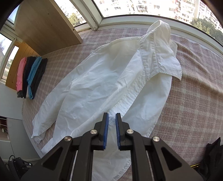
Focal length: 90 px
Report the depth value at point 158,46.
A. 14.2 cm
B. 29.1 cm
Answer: A
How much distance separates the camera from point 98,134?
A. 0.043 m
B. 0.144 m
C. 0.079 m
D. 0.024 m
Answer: C
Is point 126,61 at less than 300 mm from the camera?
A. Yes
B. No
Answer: A
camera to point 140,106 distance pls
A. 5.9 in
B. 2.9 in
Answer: A
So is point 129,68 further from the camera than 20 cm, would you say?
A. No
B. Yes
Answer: A
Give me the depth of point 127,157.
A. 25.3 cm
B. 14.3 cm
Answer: B
